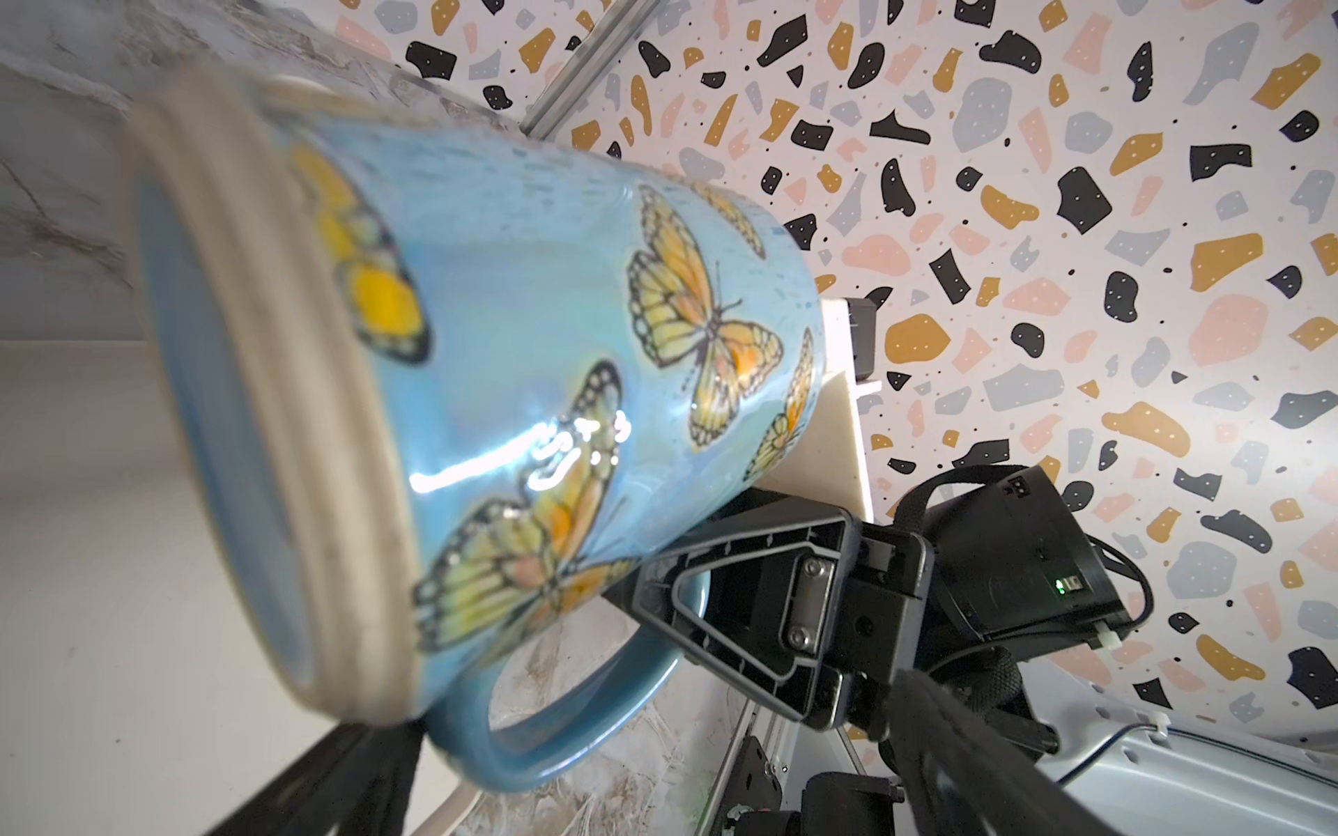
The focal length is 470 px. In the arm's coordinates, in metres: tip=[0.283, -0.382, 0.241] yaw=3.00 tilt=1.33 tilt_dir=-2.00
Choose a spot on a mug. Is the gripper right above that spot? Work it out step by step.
Mug: pixel (485, 338)
Going straight down, the gripper lands at: (560, 726)
Gap right in the picture: about -0.068 m
Gap up in the picture: about 0.017 m
Picture right, in the arm's axes = (cos(yaw), sin(yaw)) = (cos(3.00), sin(3.00)) = (-0.990, 0.141)
Picture up, in the arm's axes = (-sin(yaw), cos(yaw)) = (-0.141, -0.990)
Move = gap right * picture right + gap up * picture up = -0.068 * (-0.990, 0.141) + 0.017 * (-0.141, -0.990) = (0.065, -0.026) m
Target = tip + move = (0.283, -0.382) + (0.065, -0.026) = (0.348, -0.408) m
Length of the move = sqrt(0.065^2 + (-0.026)^2) = 0.070 m
Lined up (within 0.02 m)? 0.070 >= 0.02, so no
